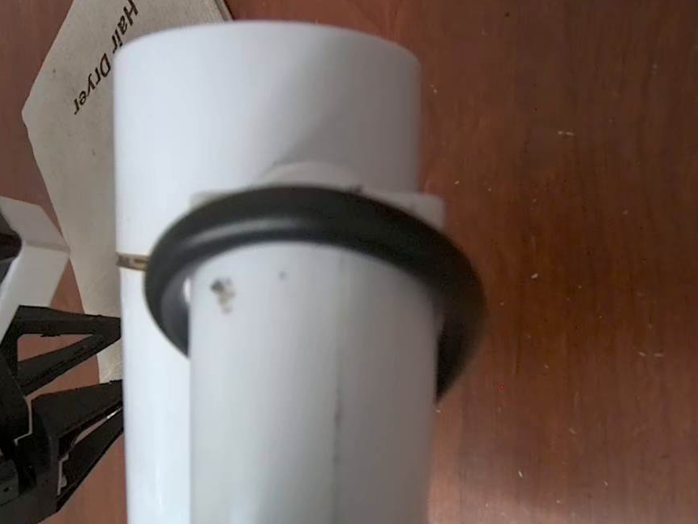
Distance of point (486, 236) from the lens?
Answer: Point (486, 236) appears at a camera distance of 19.3 centimeters.
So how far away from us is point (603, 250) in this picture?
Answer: In this image, the depth of point (603, 250) is roughly 17.1 centimeters.
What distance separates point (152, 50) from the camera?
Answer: The z-distance from the camera to point (152, 50) is 7.7 centimeters.
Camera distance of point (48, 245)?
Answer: The z-distance from the camera to point (48, 245) is 21.2 centimeters.
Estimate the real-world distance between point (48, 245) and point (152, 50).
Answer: Going straight from point (48, 245) to point (152, 50) covers 16.6 centimeters.
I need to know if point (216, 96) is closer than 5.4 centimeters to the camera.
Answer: no
